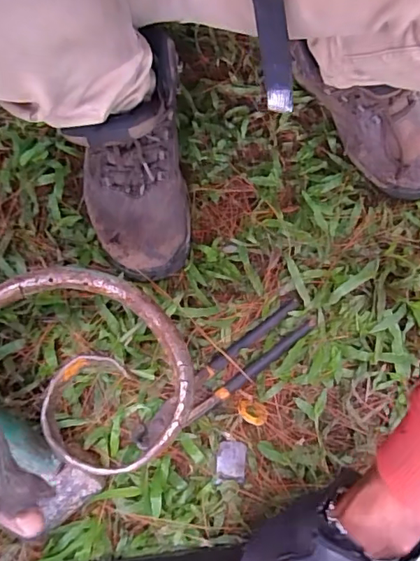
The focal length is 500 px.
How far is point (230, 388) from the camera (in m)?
0.51
